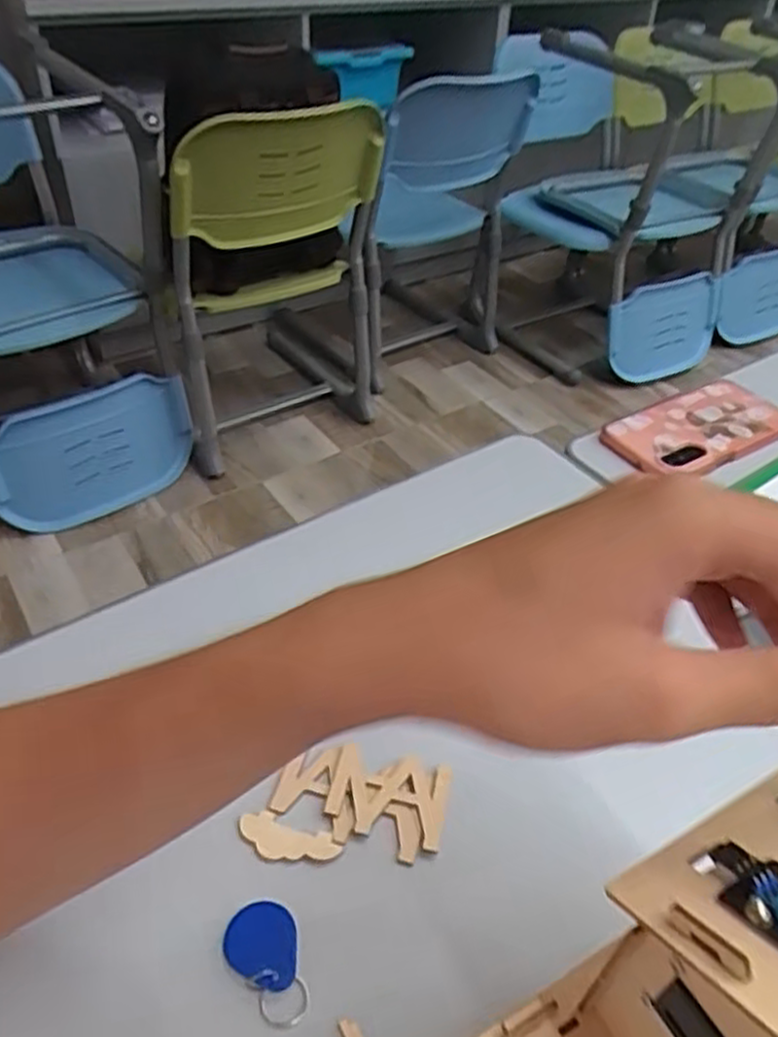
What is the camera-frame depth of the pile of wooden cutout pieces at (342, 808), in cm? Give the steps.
Edges: (239, 817), (444, 822)
True span across the view ≈ 10.2 cm
Span in pixels = √((444 − 239)² + (822 − 817)²) = 205 px
Focal length ≈ 750 px
Distance = focal length × true span / span in pixels = 750 × 10.2 / 205 = 37.3 cm
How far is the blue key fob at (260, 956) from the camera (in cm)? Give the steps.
Edges: (256, 901), (278, 1028)
True span across the view ≈ 5.5 cm
Span in pixels = √((278 − 256)² + (1028 − 901)²) = 129 px
Distance = focal length × true span / span in pixels = 750 × 5.5 / 129 = 32.0 cm
